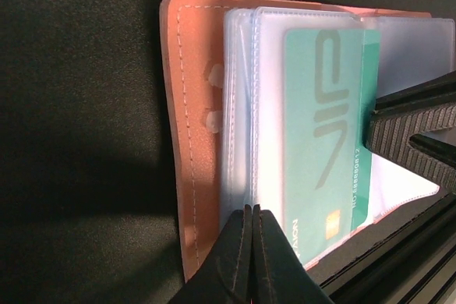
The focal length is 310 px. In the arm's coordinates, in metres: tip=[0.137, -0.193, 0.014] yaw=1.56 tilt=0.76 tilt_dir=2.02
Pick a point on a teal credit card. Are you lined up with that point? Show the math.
Teal credit card: at (323, 132)
Going straight down, the gripper lands at: (236, 215)
Error right in the picture ≈ 0.029 m
Error up in the picture ≈ 0.026 m
Picture right, in the arm's axes = (cos(yaw), sin(yaw)) = (cos(1.56), sin(1.56)) = (0.011, 1.000)
Picture up, in the arm's axes = (-sin(yaw), cos(yaw)) = (-1.000, 0.011)
Move = error right · picture right + error up · picture up = 0.029 · (0.011, 1.000) + 0.026 · (-1.000, 0.011) = (-0.026, 0.029) m
Goal = tip + move = (0.137, -0.193) + (-0.026, 0.029) = (0.111, -0.164) m
Length of the move = √((-0.026)² + 0.029²) = 0.039 m
Lined up (within 0.02 m)? 0.039 ≥ 0.02, so no
